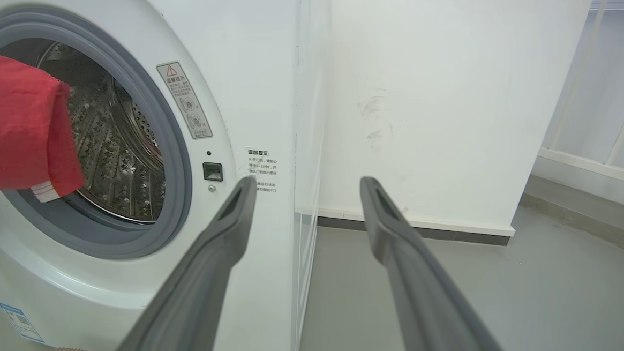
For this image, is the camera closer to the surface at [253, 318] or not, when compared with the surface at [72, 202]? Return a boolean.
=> true
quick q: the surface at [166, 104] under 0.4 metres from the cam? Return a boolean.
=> true
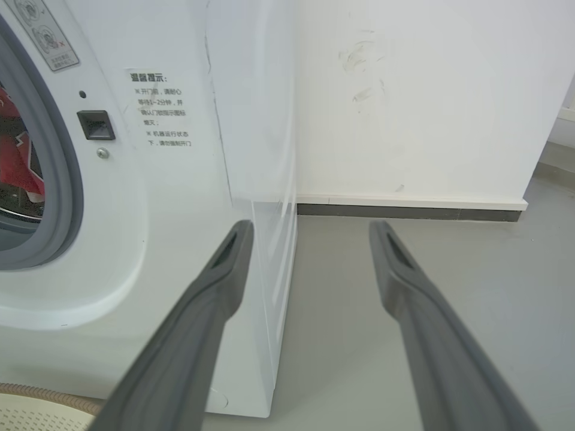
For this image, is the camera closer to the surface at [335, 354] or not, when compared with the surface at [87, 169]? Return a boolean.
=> false
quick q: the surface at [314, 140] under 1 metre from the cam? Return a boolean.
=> true
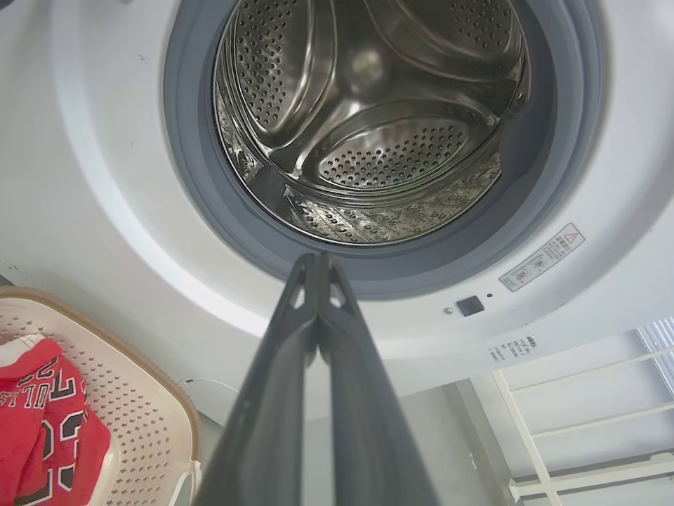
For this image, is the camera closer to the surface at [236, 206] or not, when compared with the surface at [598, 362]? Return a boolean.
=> true
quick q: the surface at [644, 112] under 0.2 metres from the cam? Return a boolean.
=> false
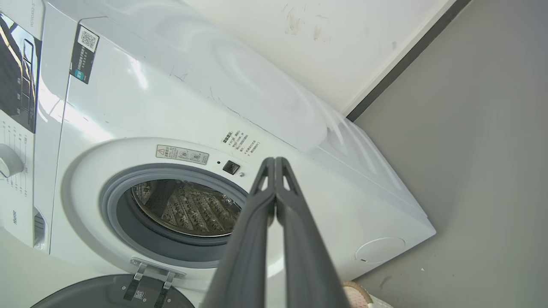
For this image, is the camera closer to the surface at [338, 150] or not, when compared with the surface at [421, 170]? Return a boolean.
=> true
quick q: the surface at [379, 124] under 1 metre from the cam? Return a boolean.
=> true
